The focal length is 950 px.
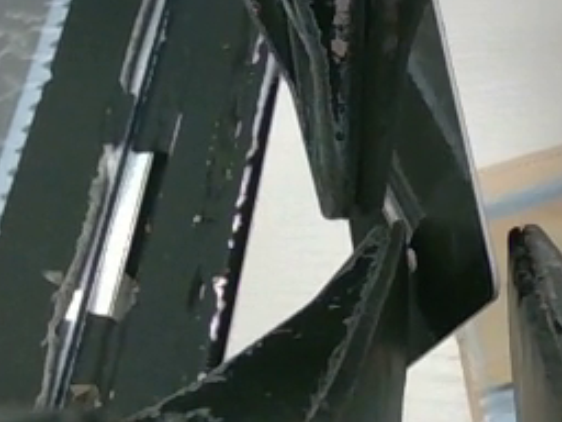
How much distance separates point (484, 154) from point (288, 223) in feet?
0.26

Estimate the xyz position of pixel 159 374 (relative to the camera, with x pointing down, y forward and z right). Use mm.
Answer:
(59, 367, -42)

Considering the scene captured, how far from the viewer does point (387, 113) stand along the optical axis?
171 millimetres

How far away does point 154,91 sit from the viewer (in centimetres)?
42.4

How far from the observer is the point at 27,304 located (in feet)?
1.33

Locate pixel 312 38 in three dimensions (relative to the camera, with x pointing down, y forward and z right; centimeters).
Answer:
(-3.0, 16.5, 0.6)

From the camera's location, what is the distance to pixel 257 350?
9.8 centimetres

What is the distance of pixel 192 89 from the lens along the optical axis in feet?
1.36

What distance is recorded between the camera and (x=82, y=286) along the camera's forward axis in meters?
0.40

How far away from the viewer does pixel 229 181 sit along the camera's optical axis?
0.39 m

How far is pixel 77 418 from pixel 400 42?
13.5 cm

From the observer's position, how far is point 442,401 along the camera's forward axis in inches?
12.28

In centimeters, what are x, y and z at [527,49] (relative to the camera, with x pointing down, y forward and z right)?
(-6.1, 34.8, 9.4)

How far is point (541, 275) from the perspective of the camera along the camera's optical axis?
11.5 centimetres
